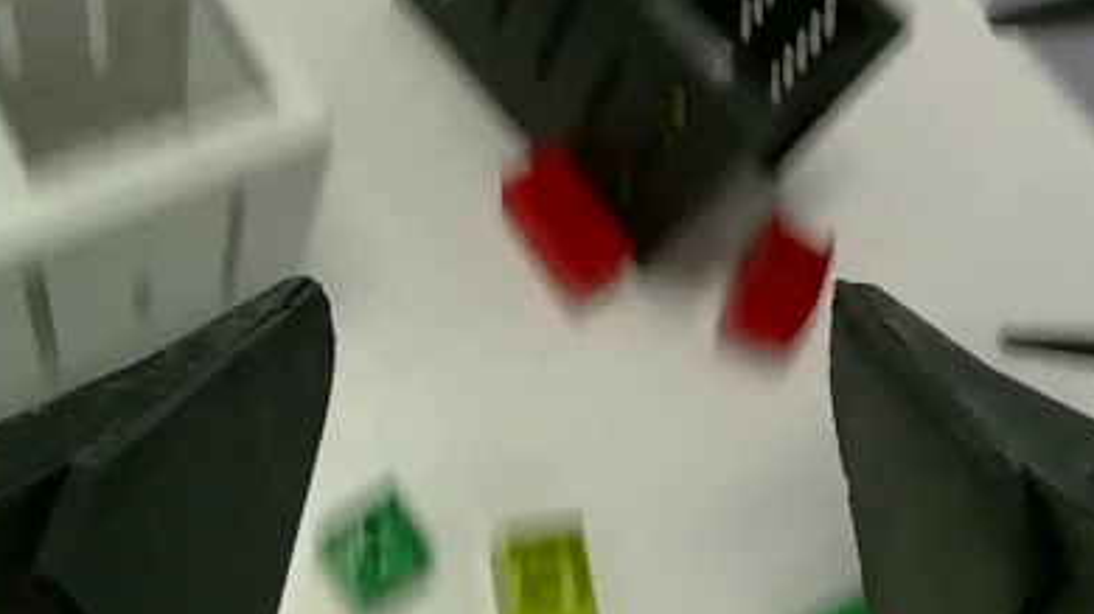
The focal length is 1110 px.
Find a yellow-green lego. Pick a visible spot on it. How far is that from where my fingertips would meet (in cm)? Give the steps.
Where the fingertips would meet: at (576, 305), depth: about 14.9 cm
Yellow-green lego: at (548, 587), depth: about 40.3 cm
Forward = object depth - fingertip depth = 40.3 - 14.9 = 25.4 cm
Right of the fingertips: about -1.9 cm
Down from the fingertips: about 13.2 cm
Straight-line distance = sqrt(forward^2 + right^2 + down^2) = sqrt(25.4^2 + (-1.9)^2 + 13.2^2) = 28.7 cm
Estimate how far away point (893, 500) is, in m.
0.123
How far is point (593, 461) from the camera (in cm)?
45.3
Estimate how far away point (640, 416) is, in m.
0.470
